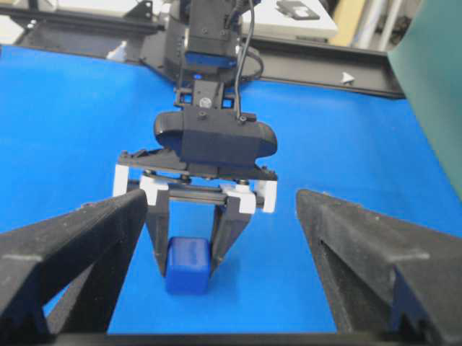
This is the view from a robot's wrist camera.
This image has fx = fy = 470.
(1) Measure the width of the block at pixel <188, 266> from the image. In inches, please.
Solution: My estimate is 1.5 in.
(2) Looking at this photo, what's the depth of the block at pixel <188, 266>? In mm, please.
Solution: Close to 418 mm.
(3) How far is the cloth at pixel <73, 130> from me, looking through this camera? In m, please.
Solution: Looks like 0.609 m.
